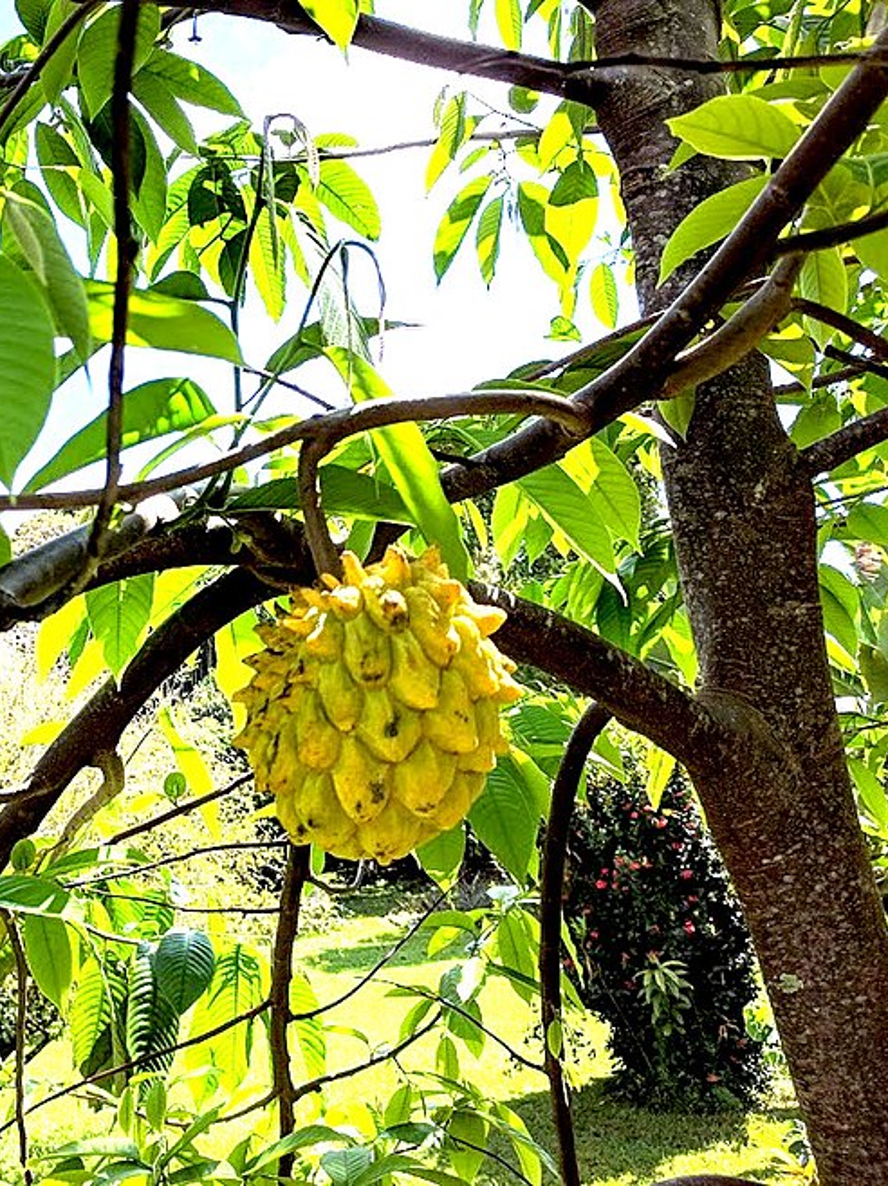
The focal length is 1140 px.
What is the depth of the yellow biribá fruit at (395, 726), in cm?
55.7
